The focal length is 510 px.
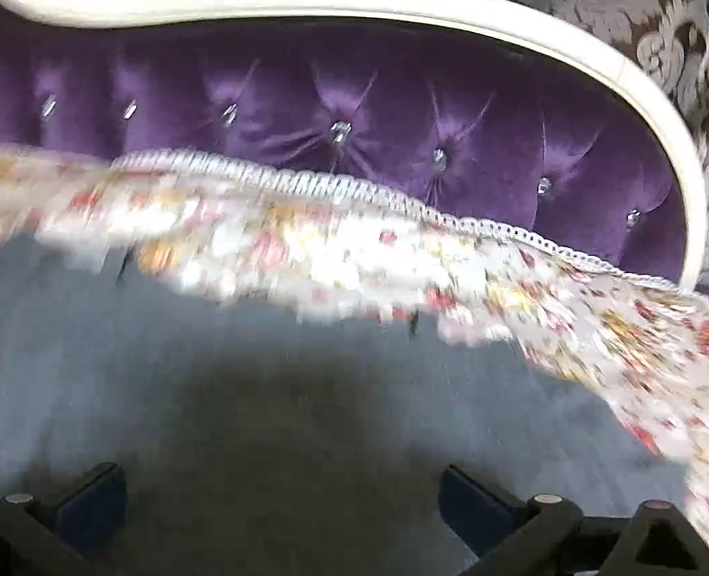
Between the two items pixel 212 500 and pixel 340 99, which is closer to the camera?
pixel 212 500

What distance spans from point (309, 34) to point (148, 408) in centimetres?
33.2

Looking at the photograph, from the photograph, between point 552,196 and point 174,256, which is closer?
point 174,256

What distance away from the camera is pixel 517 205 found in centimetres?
41.8

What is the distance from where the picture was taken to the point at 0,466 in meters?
0.14

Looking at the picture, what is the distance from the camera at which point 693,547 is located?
0.07m

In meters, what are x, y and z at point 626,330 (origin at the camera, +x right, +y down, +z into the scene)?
(0.189, 0.023, 0.315)

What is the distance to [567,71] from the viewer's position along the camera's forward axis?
1.263 ft

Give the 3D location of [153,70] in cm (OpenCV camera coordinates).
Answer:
(-16.7, -19.6, 39.3)

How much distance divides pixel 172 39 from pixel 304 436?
14.55 inches

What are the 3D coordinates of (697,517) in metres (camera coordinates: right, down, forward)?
(0.172, 0.102, 0.187)

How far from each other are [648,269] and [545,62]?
214 mm

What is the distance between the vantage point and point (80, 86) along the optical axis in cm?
39.8

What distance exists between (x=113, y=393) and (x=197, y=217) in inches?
6.26

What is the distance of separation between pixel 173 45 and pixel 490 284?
32.5cm

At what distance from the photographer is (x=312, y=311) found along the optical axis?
25.5 cm

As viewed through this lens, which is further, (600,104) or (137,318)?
(600,104)

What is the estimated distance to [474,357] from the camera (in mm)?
240

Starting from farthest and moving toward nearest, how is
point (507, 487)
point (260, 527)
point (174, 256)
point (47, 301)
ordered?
1. point (174, 256)
2. point (47, 301)
3. point (507, 487)
4. point (260, 527)

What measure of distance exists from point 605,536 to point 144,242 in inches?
10.85

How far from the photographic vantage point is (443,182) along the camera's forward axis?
1.354 feet

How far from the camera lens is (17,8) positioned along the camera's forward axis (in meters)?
0.37

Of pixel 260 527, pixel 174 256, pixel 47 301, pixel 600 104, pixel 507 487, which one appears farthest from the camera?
pixel 600 104
